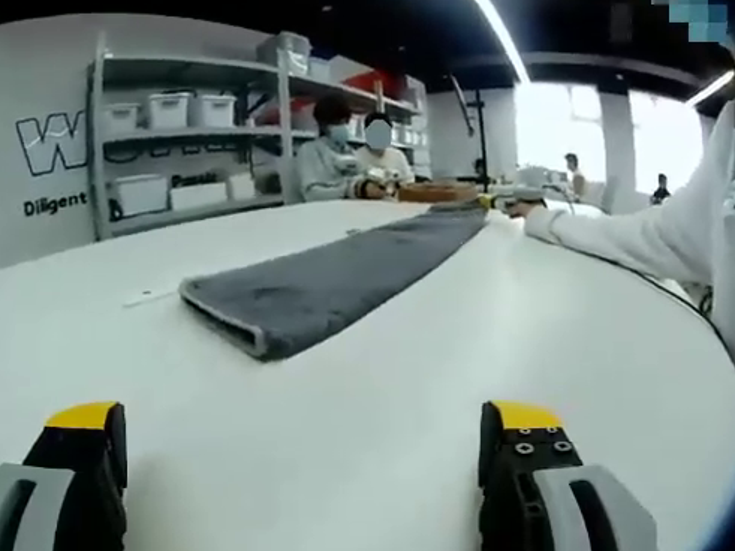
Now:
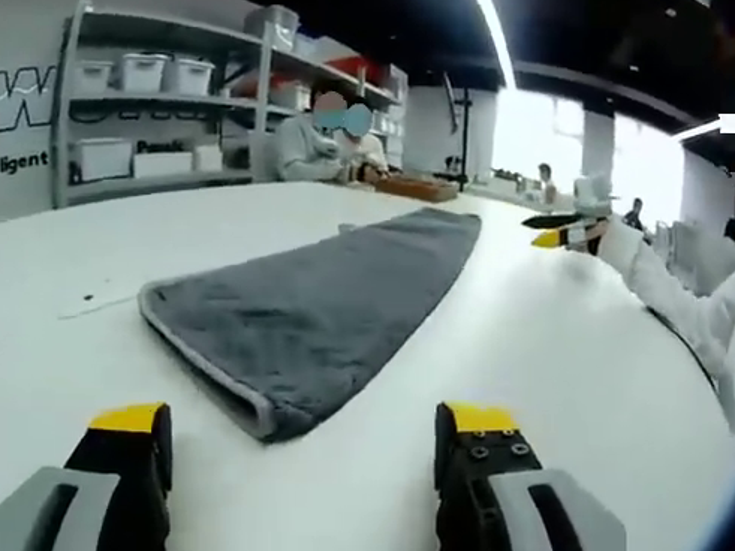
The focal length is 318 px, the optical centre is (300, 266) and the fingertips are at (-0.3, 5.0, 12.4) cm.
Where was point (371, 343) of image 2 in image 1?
[352, 303]
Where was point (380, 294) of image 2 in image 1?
[371, 273]
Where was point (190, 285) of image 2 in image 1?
[221, 278]
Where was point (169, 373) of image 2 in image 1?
[204, 332]
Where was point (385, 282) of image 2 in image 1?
[378, 266]
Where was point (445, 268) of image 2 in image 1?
[437, 253]
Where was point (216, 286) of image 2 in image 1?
[244, 274]
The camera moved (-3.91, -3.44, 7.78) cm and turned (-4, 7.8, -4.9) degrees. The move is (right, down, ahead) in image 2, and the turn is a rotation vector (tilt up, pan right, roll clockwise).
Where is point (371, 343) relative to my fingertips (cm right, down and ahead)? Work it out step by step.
Same point in image 1: (352, 303)
Lens distortion: small
With the camera's turn undone = (352, 303) rotated by (4, -7.8, 4.9) degrees = (306, 283)
Disparity in x = 306 - 371 = -65 px
Pixels from centre = 306 - 300 = 6 px
Depth = (focal length × move right - pixels from centre × move ahead) / disparity = (318 × (-3.91) - 6 × 7.78) / (-65) = (-1243.38 - 46.68) / (-65) = -1290.06 / (-65) = 19.8 cm
Right of the camera ≈ 4.6 cm
Down from the camera ≈ 5.0 cm
From the fingertips = (right, down, depth) - fingertips = (4.6, 5.0, 19.8) - (-0.3, 5.0, 12.4) = (4.9, 0.0, 7.4) cm
If I closed now, would that point be between the fingertips? no
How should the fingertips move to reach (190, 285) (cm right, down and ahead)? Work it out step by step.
Same point in image 1: (221, 278)
Lens distortion: small
With the camera's turn undone = (221, 278) rotated by (4, -7.8, 4.9) degrees = (173, 247)
Disparity in y = 247 - 285 = -38 px
Pixels from centre = 247 - 266 = -19 px
Depth = (focal length × move down - pixels from centre × move ahead) / disparity = (318 × (-3.44) - (-19) × 7.78) / (-38) = (-1093.92 - (-147.82)) / (-38) = -946.1 / (-38) = 24.9 cm
Right of the camera ≈ -9.0 cm
Down from the camera ≈ 1.5 cm
From the fingertips = (right, down, depth) - fingertips = (-9.0, 1.5, 24.9) - (-0.3, 5.0, 12.4) = (-8.7, -3.5, 12.5) cm
If I closed now, would that point be between the fingertips? no
